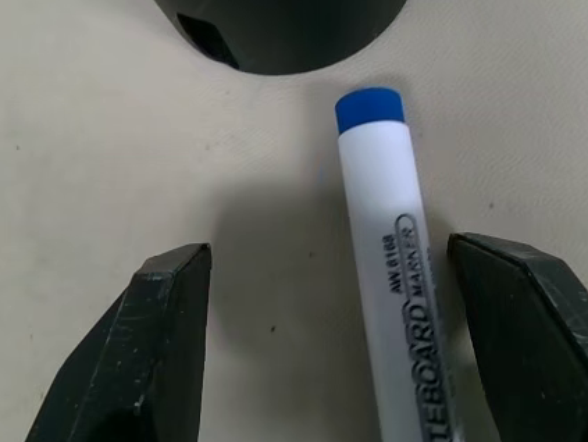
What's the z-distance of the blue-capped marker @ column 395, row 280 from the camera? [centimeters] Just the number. 9.8
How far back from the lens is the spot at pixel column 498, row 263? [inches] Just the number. 3.4
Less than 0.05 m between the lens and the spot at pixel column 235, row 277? no
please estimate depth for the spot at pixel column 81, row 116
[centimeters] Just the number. 12.5
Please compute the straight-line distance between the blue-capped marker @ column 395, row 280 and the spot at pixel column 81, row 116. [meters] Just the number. 0.080
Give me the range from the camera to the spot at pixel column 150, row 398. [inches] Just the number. 2.5
